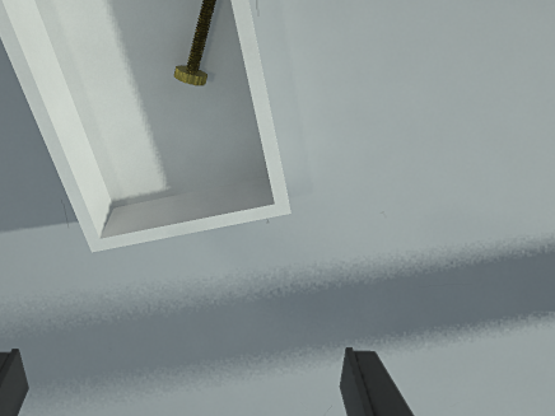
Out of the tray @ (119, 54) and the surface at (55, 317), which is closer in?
Pretty sure it's the tray @ (119, 54).
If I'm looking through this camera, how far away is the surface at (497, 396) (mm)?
Approximately 339 millimetres.
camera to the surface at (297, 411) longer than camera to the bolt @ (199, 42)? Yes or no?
yes
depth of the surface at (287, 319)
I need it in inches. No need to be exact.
The surface at (287, 319) sits about 12 inches away.
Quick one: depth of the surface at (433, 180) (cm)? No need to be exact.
Estimated at 26 centimetres.
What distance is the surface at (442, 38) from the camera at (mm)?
Its depth is about 232 millimetres.
